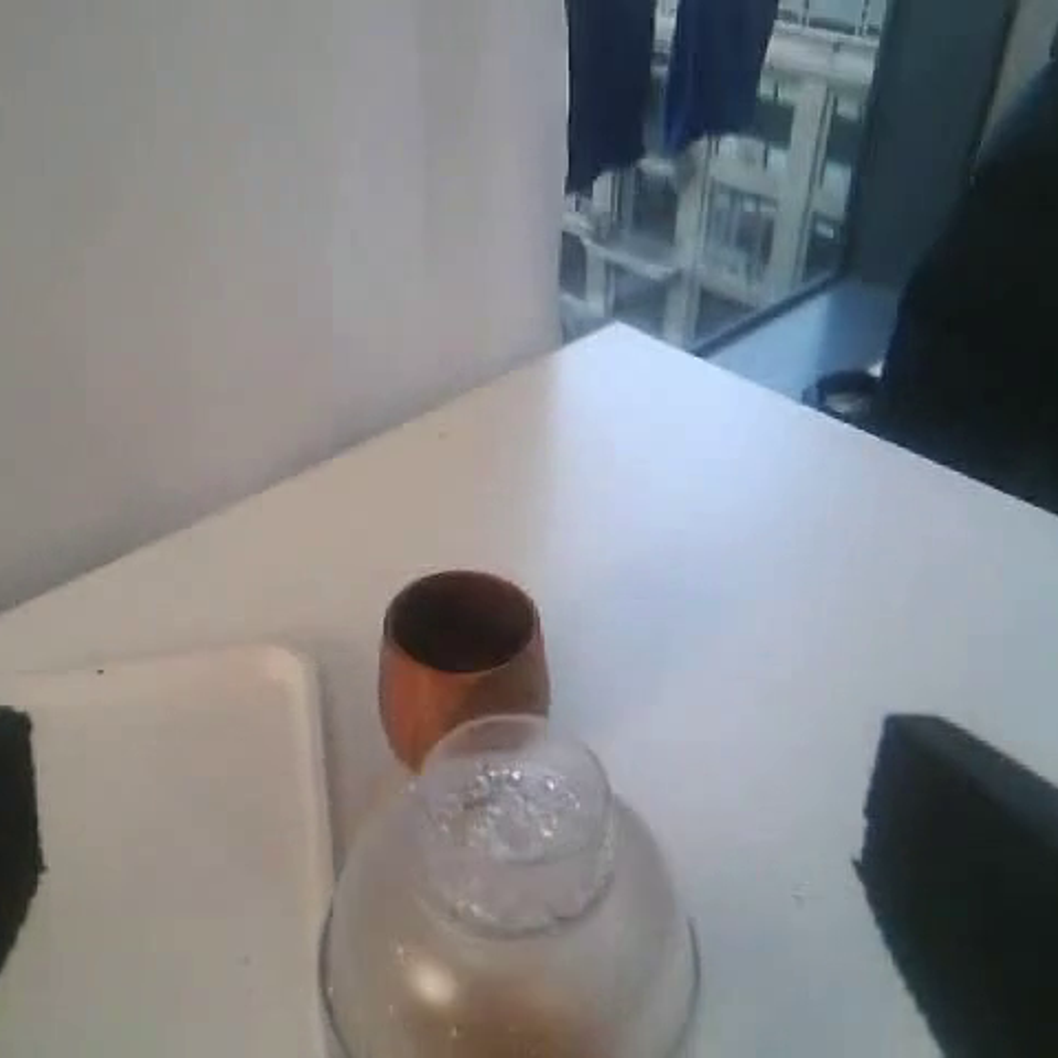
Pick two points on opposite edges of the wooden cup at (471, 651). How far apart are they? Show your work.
Actual span ≈ 7.3 cm
Opposite edges: (379, 691), (539, 622)
Apparent span = √((539 - 379)² + (691 - 622)²) = 174 px
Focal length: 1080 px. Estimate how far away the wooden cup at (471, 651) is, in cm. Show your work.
Depth = focal length · actual span / apparent span = 1080 · 7.3 / 174 = 45.3 cm
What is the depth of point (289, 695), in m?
0.529
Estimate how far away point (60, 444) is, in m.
0.581
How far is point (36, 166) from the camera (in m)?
0.507
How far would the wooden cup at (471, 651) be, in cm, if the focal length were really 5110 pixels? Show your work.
Depth = focal length · actual span / apparent span = 5110 · 7.3 / 174 = 214.4 cm
